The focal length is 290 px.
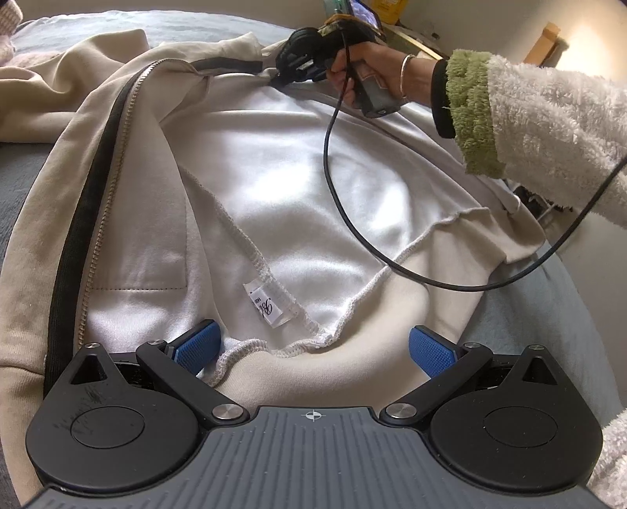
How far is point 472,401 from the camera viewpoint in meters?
0.06

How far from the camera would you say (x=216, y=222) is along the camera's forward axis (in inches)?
6.62

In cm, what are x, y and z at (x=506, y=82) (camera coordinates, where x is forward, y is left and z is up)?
(18.9, -17.5, 16.0)

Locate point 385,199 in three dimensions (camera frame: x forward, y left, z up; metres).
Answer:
(0.268, -0.067, 0.055)

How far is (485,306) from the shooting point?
10.08 inches

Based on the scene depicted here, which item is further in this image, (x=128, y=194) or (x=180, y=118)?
(x=180, y=118)

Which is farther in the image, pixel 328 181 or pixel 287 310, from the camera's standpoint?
pixel 328 181

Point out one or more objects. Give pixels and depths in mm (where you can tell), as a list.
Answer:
- cream zip-up sweatshirt (297,203): 213 mm
- black cable (351,226)
- fluffy white sleeve (548,129)
- dark zipper band (90,219)
- small white care label (266,305): 156 mm

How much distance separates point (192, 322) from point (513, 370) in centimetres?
13.7

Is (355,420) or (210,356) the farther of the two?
(210,356)

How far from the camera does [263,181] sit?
8.27 inches

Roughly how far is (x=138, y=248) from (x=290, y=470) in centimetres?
13.4

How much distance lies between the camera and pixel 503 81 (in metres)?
0.19

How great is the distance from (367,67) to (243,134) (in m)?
0.17

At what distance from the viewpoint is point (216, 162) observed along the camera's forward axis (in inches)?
7.81

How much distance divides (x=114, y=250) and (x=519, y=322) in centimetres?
38.2

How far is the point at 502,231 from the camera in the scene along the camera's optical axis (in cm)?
37.7

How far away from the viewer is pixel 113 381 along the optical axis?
0.07 metres
